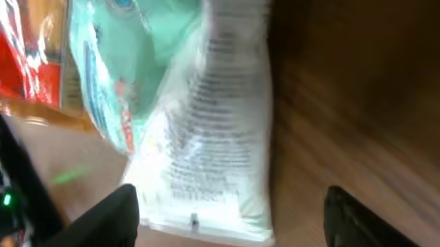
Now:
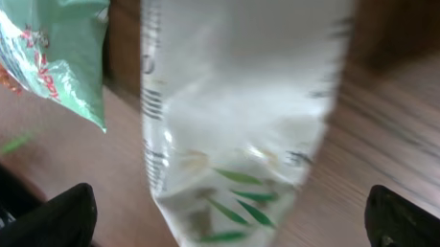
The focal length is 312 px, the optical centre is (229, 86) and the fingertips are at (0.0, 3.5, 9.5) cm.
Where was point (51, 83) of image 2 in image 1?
[130, 138]
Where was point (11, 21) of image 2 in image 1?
[108, 71]
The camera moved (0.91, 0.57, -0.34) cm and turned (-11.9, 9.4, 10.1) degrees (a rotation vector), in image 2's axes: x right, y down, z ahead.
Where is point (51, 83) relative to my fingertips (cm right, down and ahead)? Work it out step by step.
In image 1: (130, 138)
Lens distortion: too large to triangulate
Depth by eye: about 16.0 cm
Right of the camera = (x - centre x) * depth / focal length = (51 - 229) * 16.0 / 312 = -9.1 cm
Down from the camera = (y - centre y) * depth / focal length = (83 - 86) * 16.0 / 312 = -0.2 cm
Offset = (right, down, depth) - fingertips = (-9.1, -0.2, 16.0) - (0.0, 3.5, 9.5) = (-9.1, -3.7, 6.5) cm
Between the fingers? no
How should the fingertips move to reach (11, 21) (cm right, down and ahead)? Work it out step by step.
In image 1: (108, 71)
Lens distortion: small, but the point shifts too little to triangulate reliably
Depth by eye: about 14.0 cm
Right of the camera = (x - centre x) * depth / focal length = (11 - 229) * 14.0 / 312 = -9.8 cm
Down from the camera = (y - centre y) * depth / focal length = (21 - 86) * 14.0 / 312 = -2.9 cm
Offset = (right, down, depth) - fingertips = (-9.8, -2.9, 14.0) - (0.0, 3.5, 9.5) = (-9.8, -6.4, 4.5) cm
Between the fingers? no
